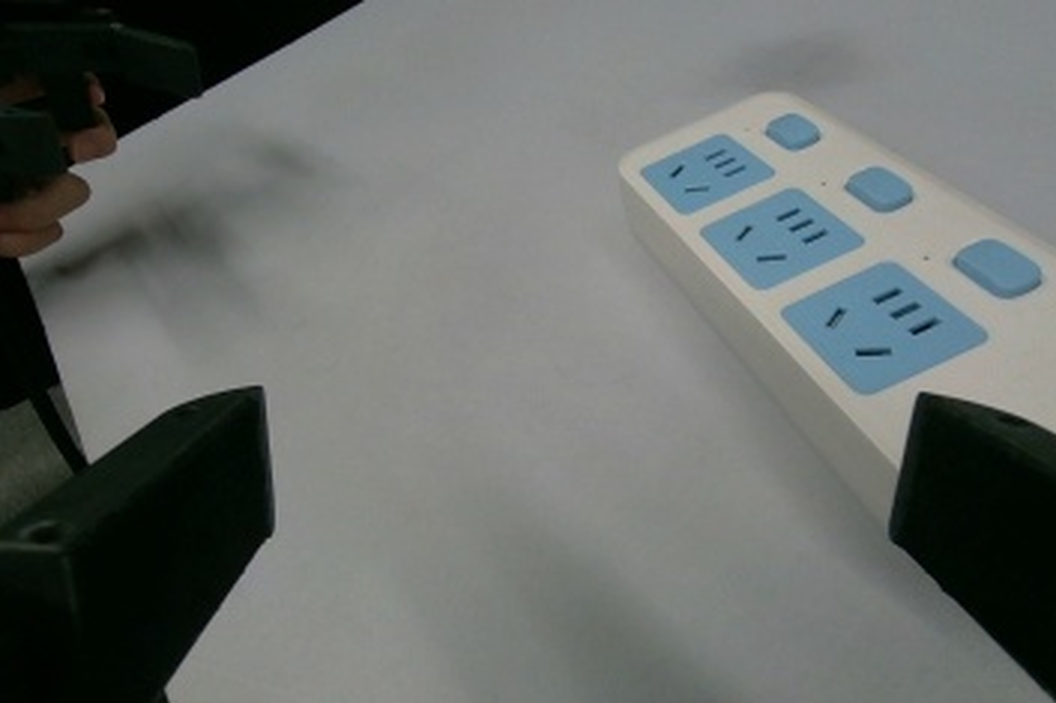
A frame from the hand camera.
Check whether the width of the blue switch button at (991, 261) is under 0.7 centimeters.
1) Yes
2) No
2
